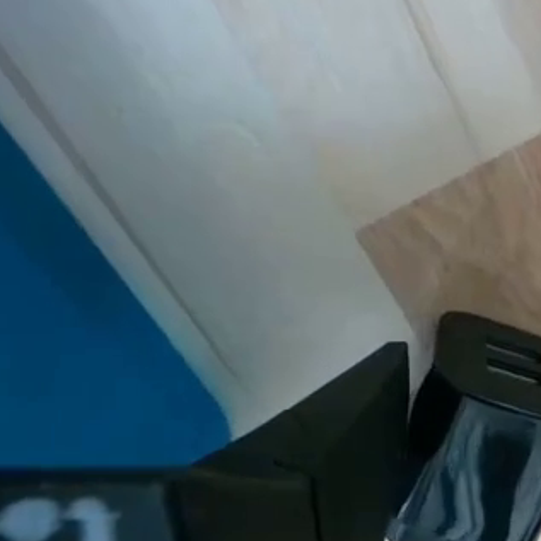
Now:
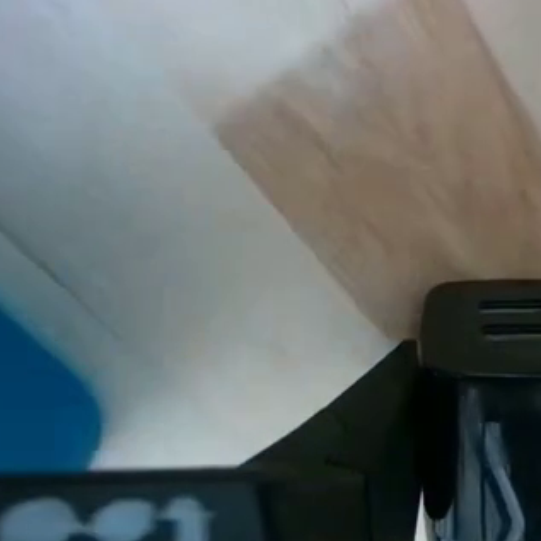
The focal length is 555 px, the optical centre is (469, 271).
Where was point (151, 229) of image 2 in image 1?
[292, 305]
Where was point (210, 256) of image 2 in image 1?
[335, 332]
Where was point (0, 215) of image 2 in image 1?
[176, 282]
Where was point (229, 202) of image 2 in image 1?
[359, 291]
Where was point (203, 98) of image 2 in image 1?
[356, 212]
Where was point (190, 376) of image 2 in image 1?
hidden
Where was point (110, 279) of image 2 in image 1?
[249, 340]
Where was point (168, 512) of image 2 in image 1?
on the gripper
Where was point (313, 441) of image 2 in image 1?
on the gripper
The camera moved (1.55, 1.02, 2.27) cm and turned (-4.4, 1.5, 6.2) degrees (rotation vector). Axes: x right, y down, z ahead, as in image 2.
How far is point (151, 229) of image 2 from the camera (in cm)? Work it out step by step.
In image 1: (292, 305)
Lens distortion: small
Without the rotation = (292, 305) rotated by (4.4, -1.5, -6.2) degrees = (279, 282)
Parallax in x = 279 - 151 = 128 px
Pixels from centre = 279 - 469 = -190 px
Depth = (focal length * move right - pixels from centre * move ahead) / parallax = (555 * 1.55 - (-190) * 2.27) / 128 = (860.25 - (-431.3)) / 128 = 1291.55 / 128 = 10.1 cm
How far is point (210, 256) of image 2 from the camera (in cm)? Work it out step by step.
In image 1: (335, 332)
Lens distortion: small
Without the rotation = (335, 332) rotated by (4.4, -1.5, -6.2) degrees = (326, 304)
Parallax in x = 326 - 210 = 116 px
Pixels from centre = 326 - 469 = -143 px
Depth = (focal length * move right - pixels from centre * move ahead) / parallax = (555 * 1.55 - (-143) * 2.27) / 116 = (860.25 - (-324.61)) / 116 = 1184.86 / 116 = 10.2 cm
